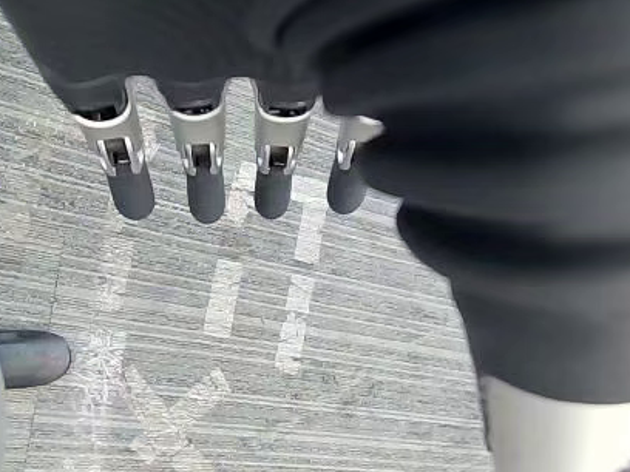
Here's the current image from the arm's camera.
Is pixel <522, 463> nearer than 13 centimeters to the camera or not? Yes
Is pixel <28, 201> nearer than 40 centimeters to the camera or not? No
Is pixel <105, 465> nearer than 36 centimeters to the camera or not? No
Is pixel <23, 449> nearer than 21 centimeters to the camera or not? No
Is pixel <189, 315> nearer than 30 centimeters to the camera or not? No
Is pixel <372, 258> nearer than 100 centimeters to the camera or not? Yes
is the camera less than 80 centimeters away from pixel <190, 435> Yes
